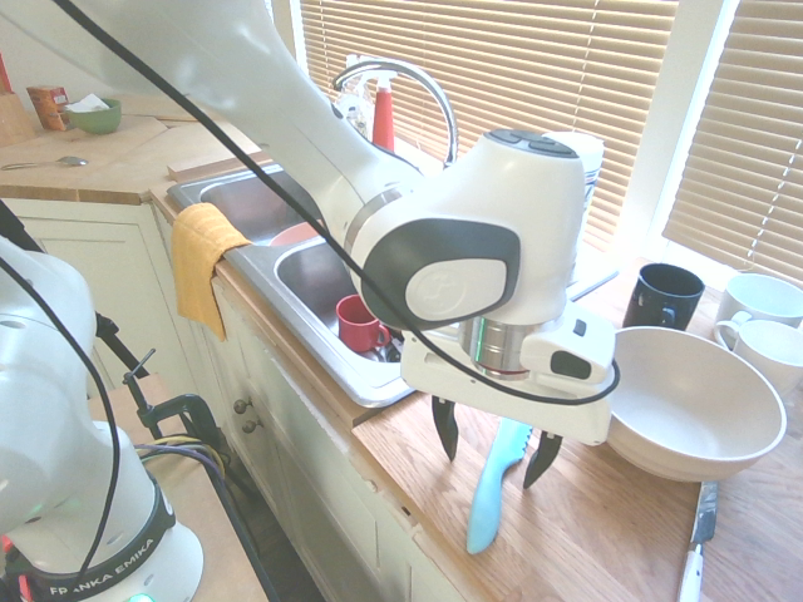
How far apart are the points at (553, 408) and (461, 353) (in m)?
0.092
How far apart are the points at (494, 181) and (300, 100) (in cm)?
14.8
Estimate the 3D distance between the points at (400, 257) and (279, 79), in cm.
14.7
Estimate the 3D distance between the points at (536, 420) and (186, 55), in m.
0.379
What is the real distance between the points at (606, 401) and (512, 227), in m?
0.170
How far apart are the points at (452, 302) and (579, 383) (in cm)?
14.2
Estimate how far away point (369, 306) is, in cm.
33.4
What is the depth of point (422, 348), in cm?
46.5
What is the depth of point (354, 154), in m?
0.389
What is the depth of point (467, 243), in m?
0.310
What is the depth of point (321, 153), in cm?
37.6
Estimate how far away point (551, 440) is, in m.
0.458
